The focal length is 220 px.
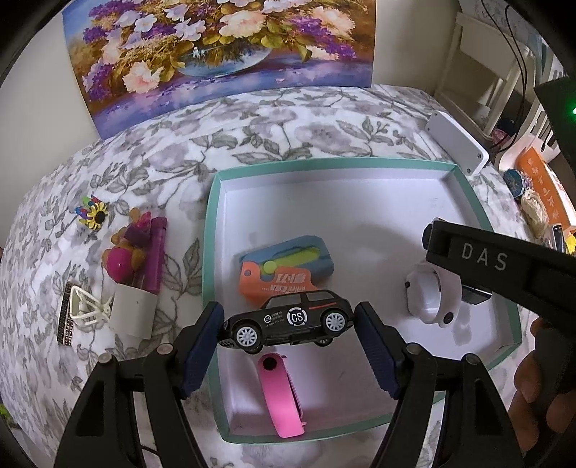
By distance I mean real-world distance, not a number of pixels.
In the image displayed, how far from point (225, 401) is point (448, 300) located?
0.582 ft

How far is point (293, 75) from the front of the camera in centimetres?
31.1

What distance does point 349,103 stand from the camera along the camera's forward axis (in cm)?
30.3

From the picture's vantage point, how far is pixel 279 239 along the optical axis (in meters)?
0.195

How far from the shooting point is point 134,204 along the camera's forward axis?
223 millimetres

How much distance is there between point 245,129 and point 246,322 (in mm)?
260

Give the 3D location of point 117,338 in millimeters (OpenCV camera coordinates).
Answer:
(-167, 90, 156)

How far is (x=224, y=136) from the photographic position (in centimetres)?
26.2

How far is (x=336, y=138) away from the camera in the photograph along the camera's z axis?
0.845 ft

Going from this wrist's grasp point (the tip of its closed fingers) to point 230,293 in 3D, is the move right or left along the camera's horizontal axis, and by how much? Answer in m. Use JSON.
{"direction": "left", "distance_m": 0.046}

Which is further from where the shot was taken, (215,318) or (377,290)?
(377,290)

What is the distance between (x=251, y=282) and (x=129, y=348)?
0.464 feet

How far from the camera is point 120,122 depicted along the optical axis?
0.299 m

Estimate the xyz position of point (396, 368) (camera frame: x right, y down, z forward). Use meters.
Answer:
(0.037, 0.041, 0.060)

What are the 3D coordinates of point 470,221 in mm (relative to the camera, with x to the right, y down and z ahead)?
(218, -30, 195)

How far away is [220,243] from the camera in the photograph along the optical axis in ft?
0.629

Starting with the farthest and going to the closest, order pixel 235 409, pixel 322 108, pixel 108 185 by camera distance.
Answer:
pixel 322 108
pixel 108 185
pixel 235 409

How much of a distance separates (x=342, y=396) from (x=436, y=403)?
0.089 m

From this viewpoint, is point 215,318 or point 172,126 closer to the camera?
point 215,318

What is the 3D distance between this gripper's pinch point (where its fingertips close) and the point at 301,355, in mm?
53

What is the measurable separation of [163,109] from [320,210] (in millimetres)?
368

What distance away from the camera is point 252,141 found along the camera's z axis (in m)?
0.258

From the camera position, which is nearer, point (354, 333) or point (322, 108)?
point (354, 333)

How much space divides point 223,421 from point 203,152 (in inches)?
11.30

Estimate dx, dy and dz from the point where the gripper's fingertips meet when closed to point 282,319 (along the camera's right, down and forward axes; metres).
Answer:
(-0.002, -0.003, -0.035)

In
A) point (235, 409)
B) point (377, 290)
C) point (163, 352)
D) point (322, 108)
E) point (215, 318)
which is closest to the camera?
point (163, 352)

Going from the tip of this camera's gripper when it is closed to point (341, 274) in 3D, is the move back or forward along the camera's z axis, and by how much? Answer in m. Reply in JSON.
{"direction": "forward", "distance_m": 0.048}
